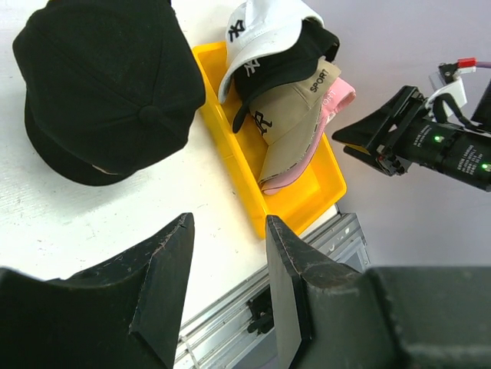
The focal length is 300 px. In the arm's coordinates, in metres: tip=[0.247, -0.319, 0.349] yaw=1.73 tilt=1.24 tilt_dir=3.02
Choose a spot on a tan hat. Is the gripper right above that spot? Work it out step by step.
Tan hat: pixel (285, 113)
Spot straight below the gripper: (83, 249)
Gap right in the image ≈ 0.254 m
Gap up in the image ≈ 0.229 m
Image right, in the arm's axes = (cos(yaw), sin(yaw)) = (cos(1.73), sin(1.73)) = (-0.159, 0.987)
Image up, in the arm's axes = (-sin(yaw), cos(yaw)) = (-0.987, -0.159)
Move = gap right × image right + gap up × image up = 0.254 × (-0.159, 0.987) + 0.229 × (-0.987, -0.159) = (-0.266, 0.214) m
Target = tip + move = (0.247, -0.319) + (-0.266, 0.214) = (-0.019, -0.105) m
Length of the move = √((-0.266)² + 0.214²) = 0.341 m
Lined up (within 0.02 m)? 0.341 ≥ 0.02, so no
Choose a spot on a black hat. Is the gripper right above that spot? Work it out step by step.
Black hat: pixel (110, 71)
Spot straight below the gripper: (83, 249)
Gap right in the image ≈ -0.044 m, after correcting for the viewing angle (in raw pixels, the point is right of the landing spot)
Gap up in the image ≈ 0.121 m
Image right, in the arm's axes = (cos(yaw), sin(yaw)) = (cos(1.73), sin(1.73)) = (-0.159, 0.987)
Image up, in the arm's axes = (-sin(yaw), cos(yaw)) = (-0.987, -0.159)
Move = gap right × image right + gap up × image up = -0.044 × (-0.159, 0.987) + 0.121 × (-0.987, -0.159) = (-0.112, -0.063) m
Target = tip + move = (0.247, -0.319) + (-0.112, -0.063) = (0.135, -0.382) m
Length of the move = √((-0.112)² + (-0.063)²) = 0.129 m
Lined up (within 0.02 m)? 0.129 ≥ 0.02, so no
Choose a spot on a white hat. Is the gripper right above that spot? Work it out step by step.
White hat: pixel (265, 27)
Spot straight below the gripper: (83, 249)
Gap right in the image ≈ 0.180 m
Gap up in the image ≈ 0.338 m
Image right, in the arm's axes = (cos(yaw), sin(yaw)) = (cos(1.73), sin(1.73)) = (-0.159, 0.987)
Image up, in the arm's axes = (-sin(yaw), cos(yaw)) = (-0.987, -0.159)
Move = gap right × image right + gap up × image up = 0.180 × (-0.159, 0.987) + 0.338 × (-0.987, -0.159) = (-0.362, 0.124) m
Target = tip + move = (0.247, -0.319) + (-0.362, 0.124) = (-0.115, -0.195) m
Length of the move = √((-0.362)² + 0.124²) = 0.383 m
Lined up (within 0.02 m)? 0.383 ≥ 0.02, so no
